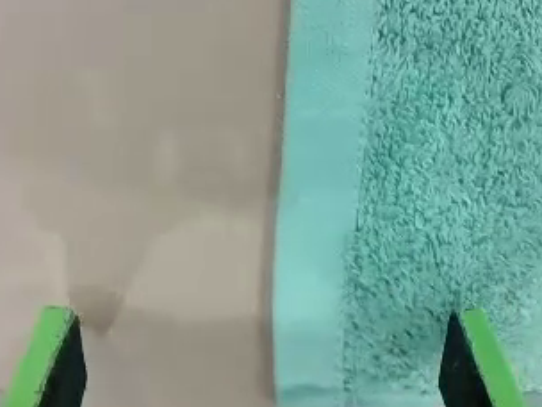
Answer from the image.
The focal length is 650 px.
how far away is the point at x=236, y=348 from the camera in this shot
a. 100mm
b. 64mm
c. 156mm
c

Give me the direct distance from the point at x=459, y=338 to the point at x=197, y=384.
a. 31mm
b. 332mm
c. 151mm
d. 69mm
d

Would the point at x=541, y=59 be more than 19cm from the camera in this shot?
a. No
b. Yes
a

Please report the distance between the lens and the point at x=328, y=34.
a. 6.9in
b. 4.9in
b

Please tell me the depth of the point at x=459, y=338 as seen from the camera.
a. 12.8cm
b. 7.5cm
a

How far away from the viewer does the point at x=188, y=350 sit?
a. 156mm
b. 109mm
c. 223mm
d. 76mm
a

